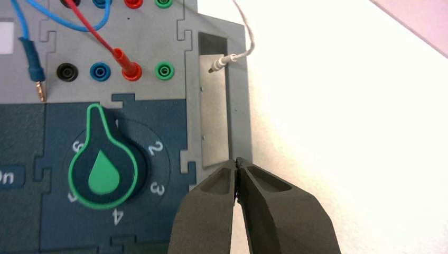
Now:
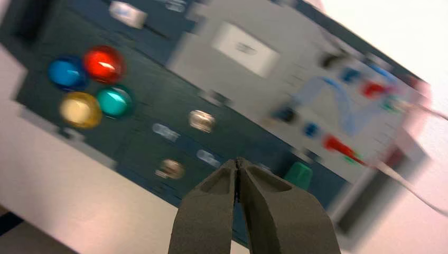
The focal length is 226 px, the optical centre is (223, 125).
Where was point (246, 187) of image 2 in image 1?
on the gripper
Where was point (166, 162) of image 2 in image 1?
out of view
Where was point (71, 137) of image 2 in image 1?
out of view
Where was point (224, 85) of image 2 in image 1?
out of view
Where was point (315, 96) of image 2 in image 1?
out of view
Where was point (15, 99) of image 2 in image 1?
out of view
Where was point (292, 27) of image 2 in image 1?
hidden
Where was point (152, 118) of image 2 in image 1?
out of view
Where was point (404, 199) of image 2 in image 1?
out of view
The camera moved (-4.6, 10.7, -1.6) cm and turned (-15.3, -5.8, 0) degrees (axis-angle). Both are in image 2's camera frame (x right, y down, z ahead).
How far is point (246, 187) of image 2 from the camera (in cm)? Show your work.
Same point in image 1: it moves with the camera, so can't triangulate
Depth ≈ 11.0 cm
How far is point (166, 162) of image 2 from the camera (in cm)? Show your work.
Same point in image 1: out of view, so can't triangulate
Depth ≈ 21.6 cm
